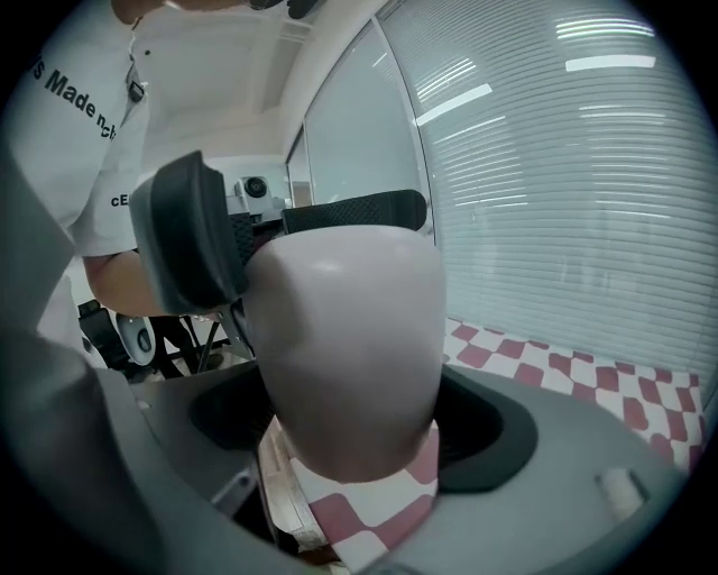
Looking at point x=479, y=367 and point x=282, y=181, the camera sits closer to point x=479, y=367.
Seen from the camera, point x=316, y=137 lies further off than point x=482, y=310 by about 24.6 inches.
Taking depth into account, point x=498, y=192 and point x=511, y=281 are 10.1 inches apart.
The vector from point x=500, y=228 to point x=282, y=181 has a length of 98.4 inches.
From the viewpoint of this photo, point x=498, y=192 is 14.3 inches away.
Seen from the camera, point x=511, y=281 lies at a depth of 15.5 inches.
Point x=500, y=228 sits 15.3 inches from the camera.
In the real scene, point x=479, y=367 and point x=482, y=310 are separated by 9.3 inches, point to point.
